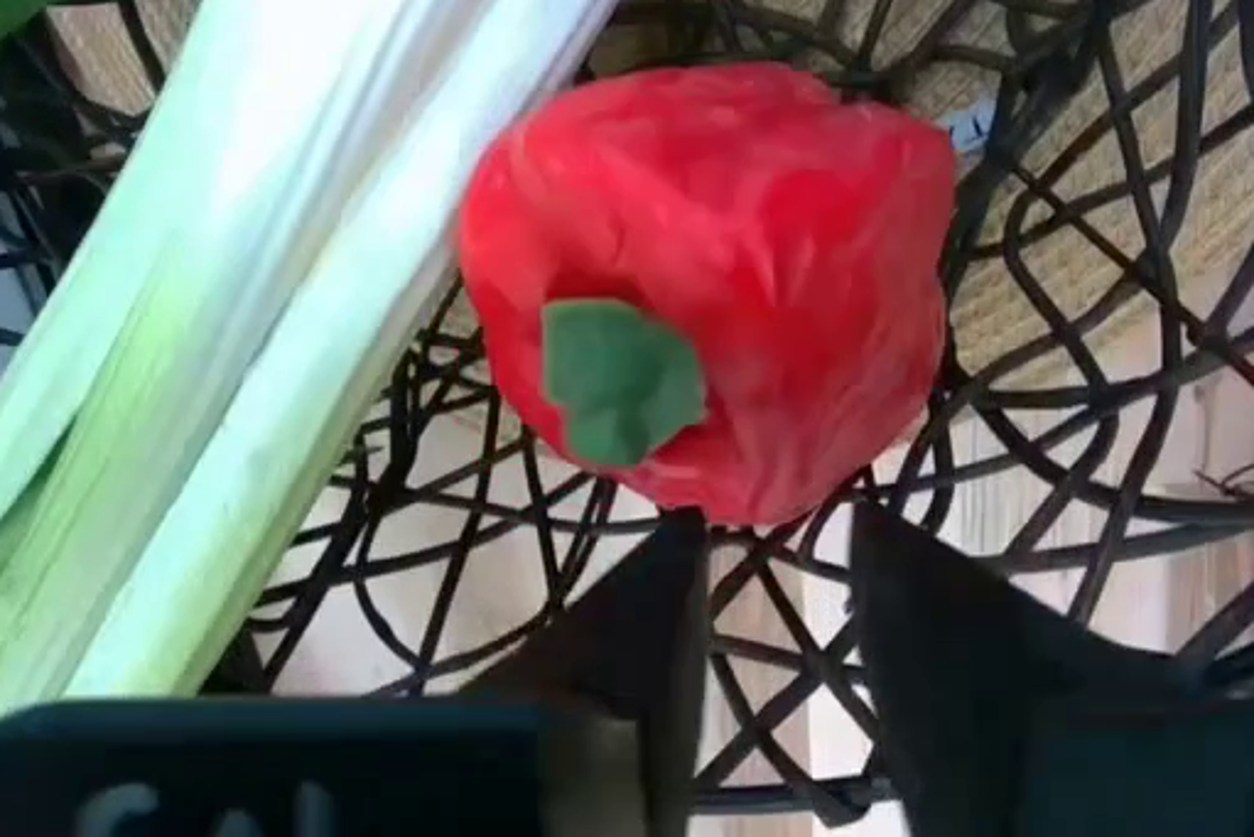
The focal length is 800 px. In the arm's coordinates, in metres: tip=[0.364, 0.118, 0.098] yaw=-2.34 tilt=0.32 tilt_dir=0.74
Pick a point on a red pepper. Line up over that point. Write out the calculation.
Red pepper: pixel (707, 285)
Spot straight below the gripper: (799, 493)
Offset right in the picture ≈ -0.011 m
Offset up in the picture ≈ 0.033 m
Picture right, in the arm's axes = (cos(yaw), sin(yaw)) = (cos(-2.34), sin(-2.34)) = (-0.696, -0.718)
Picture up, in the arm's axes = (-sin(yaw), cos(yaw)) = (0.718, -0.696)
Move = offset right * picture right + offset up * picture up = -0.011 * (-0.696, -0.718) + 0.033 * (0.718, -0.696) = (0.031, -0.015) m
Target = tip + move = (0.364, 0.118) + (0.031, -0.015) = (0.395, 0.103) m
Length of the move = sqrt(0.031^2 + (-0.015)^2) = 0.034 m
Lined up before moving (within 0.02 m)? 0.034 >= 0.02, so no
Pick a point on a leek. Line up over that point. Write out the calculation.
Leek: pixel (278, 322)
Spot straight below the gripper: (799, 493)
Offset right in the picture ≈ -0.075 m
Offset up in the picture ≈ 0.027 m
Picture right, in the arm's axes = (cos(yaw), sin(yaw)) = (cos(-2.34), sin(-2.34)) = (-0.696, -0.718)
Picture up, in the arm's axes = (-sin(yaw), cos(yaw)) = (0.718, -0.696)
Move = offset right * picture right + offset up * picture up = -0.075 * (-0.696, -0.718) + 0.027 * (0.718, -0.696) = (0.072, 0.035) m
Target = tip + move = (0.364, 0.118) + (0.072, 0.035) = (0.436, 0.153) m
Length of the move = sqrt(0.072^2 + 0.035^2) = 0.080 m
Lined up before moving (within 0.02 m)? 0.080 >= 0.02, so no
